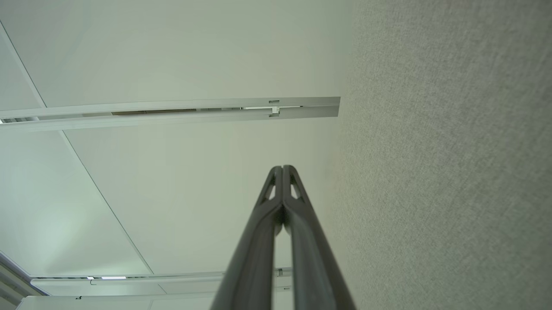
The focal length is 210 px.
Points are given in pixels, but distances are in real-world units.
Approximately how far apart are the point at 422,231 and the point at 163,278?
62.00 inches

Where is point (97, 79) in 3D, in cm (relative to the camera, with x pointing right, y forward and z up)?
(-56.4, 64.8, 23.4)

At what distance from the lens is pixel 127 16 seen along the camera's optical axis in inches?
22.19

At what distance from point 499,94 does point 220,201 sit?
3.168 ft

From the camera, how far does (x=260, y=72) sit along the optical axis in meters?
0.66

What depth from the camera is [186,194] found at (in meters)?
0.94

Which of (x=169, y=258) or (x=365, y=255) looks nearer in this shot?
(x=365, y=255)

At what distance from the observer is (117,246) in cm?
112.8

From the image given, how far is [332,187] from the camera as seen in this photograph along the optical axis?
449 mm

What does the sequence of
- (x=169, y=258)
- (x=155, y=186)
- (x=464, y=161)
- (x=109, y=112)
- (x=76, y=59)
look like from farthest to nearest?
(x=169, y=258)
(x=155, y=186)
(x=109, y=112)
(x=76, y=59)
(x=464, y=161)

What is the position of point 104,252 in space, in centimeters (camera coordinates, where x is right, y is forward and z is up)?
(-97.2, 115.8, -55.7)

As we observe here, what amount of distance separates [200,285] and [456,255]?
1608 millimetres

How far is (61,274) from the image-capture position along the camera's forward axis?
1227 millimetres

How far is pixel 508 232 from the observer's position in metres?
0.12

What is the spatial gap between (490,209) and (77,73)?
949mm

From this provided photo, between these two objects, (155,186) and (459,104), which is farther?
(155,186)

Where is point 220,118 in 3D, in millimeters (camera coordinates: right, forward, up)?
(-197, 742, 122)

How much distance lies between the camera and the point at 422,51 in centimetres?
17.8

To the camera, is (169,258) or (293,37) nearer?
(293,37)

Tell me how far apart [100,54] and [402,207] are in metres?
0.84

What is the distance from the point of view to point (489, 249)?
0.13 m

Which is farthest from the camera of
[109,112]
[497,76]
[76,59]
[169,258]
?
[169,258]

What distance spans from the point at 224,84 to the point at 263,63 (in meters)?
0.14
